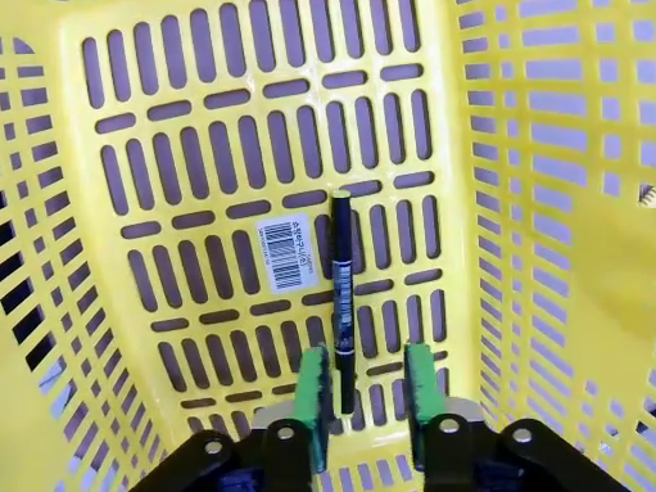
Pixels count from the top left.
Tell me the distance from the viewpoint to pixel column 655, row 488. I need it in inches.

About 4.9 inches

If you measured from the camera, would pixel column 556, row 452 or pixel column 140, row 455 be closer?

Pixel column 556, row 452

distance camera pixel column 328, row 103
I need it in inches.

About 8.3 inches

